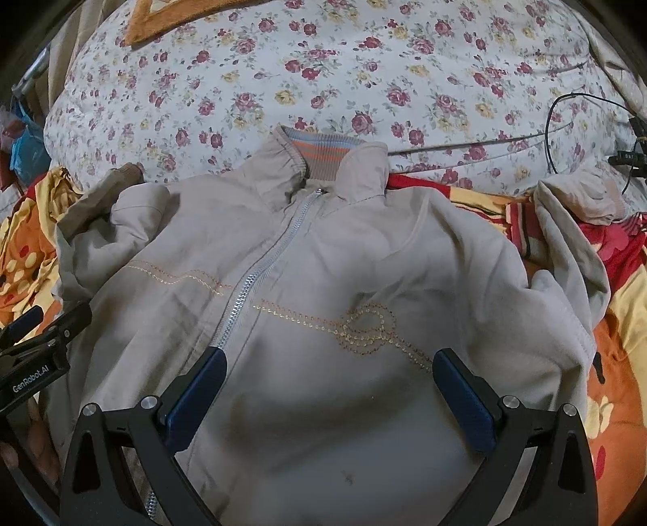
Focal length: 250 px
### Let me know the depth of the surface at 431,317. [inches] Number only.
4.9

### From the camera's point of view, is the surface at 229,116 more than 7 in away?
Yes.

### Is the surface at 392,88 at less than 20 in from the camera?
Yes.

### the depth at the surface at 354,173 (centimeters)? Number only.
21.4

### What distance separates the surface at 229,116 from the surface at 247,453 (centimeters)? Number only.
35.2

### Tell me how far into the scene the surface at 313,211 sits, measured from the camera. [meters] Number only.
0.225

